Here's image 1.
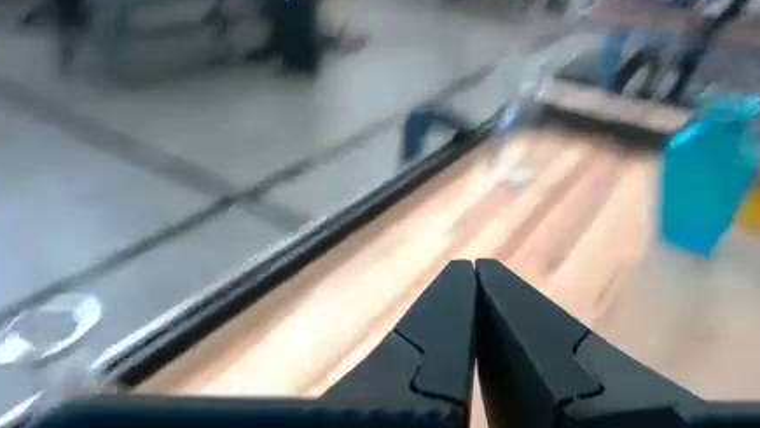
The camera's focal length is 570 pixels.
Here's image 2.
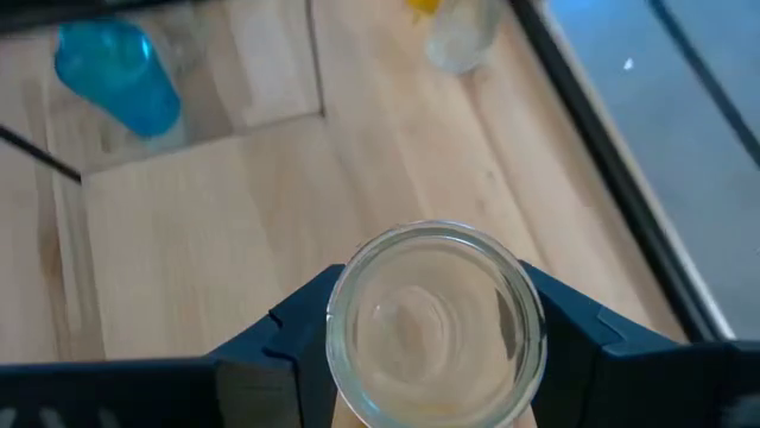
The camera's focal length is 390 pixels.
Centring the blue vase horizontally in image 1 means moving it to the left.
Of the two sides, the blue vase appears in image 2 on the left.
